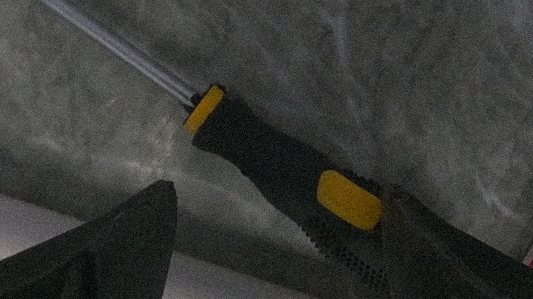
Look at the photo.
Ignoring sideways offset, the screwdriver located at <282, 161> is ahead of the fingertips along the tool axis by 11 mm.
